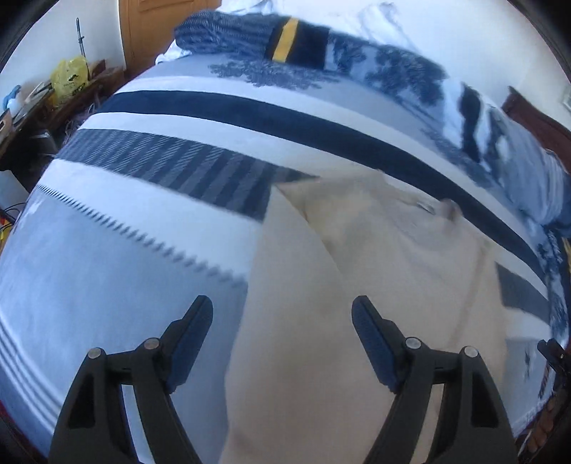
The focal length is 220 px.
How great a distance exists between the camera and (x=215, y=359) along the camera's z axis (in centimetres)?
18.1

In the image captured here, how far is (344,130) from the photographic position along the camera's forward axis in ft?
1.227

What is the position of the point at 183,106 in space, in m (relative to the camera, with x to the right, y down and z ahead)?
(-0.205, -0.269, 0.355)

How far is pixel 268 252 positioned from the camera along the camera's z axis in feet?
0.727

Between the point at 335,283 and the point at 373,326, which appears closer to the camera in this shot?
the point at 373,326

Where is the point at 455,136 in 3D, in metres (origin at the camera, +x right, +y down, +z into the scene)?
(0.554, -0.328, 0.487)

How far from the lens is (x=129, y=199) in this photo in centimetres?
24.4

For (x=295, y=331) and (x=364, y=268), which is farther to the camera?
(x=364, y=268)

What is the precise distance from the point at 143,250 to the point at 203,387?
0.163m

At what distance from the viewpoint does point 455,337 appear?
211 mm

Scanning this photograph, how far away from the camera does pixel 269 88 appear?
41.8cm

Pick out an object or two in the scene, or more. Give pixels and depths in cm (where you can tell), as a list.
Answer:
- cluttered dark side table [43,107]
- blue-and-white striped bedspread [143,199]: 24.7 cm
- yellow bag [69,76]

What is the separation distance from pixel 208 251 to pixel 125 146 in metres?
0.277

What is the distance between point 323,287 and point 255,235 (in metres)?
0.096

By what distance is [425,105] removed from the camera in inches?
19.10

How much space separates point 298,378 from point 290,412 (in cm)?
3.5

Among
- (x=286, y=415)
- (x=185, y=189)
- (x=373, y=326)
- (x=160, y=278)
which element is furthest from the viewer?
(x=185, y=189)

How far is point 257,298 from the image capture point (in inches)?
7.77
